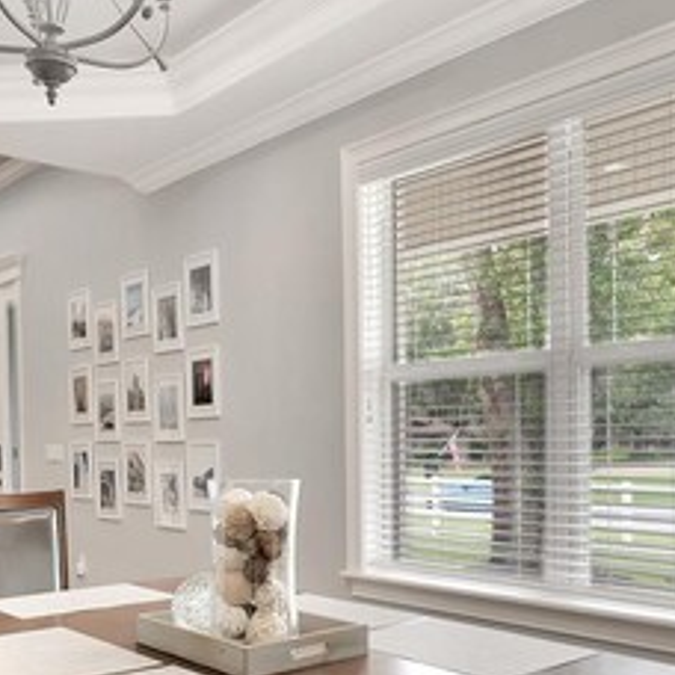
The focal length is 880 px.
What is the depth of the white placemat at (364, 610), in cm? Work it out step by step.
Endpoints: (297, 596), (414, 619)
Actual span ≈ 26.6 cm
Apparent span = √((414 − 297)² + (619 − 596)²) = 119 px
Distance from the camera = focal length × actual span ÷ apparent span = 880 × 26.6 ÷ 119 = 196.7 cm
